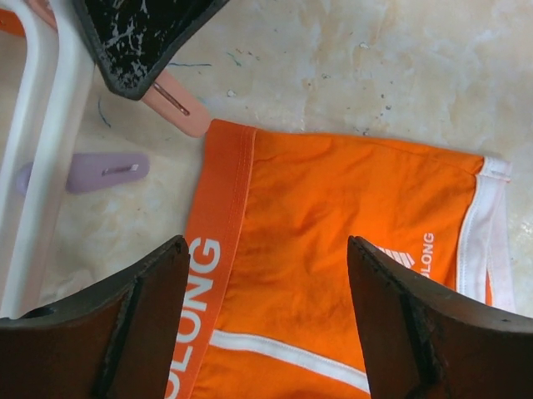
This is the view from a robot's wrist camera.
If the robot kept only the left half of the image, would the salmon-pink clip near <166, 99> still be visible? Yes.
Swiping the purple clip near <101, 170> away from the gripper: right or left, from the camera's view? Left.
